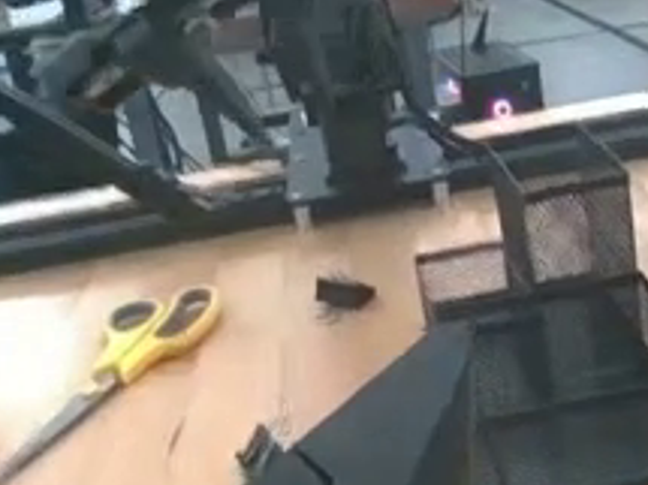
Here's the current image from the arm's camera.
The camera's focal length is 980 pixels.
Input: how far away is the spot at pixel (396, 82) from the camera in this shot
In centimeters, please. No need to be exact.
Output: Depth: 74 centimeters.
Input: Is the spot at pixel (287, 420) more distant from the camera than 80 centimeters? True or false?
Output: False.
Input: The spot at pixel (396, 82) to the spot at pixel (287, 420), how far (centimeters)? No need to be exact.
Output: It comes to 32 centimeters.
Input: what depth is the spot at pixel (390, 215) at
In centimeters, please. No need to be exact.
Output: Looks like 77 centimeters.
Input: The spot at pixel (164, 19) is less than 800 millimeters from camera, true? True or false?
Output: True.
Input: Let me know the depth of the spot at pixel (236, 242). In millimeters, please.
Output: Roughly 777 millimeters.
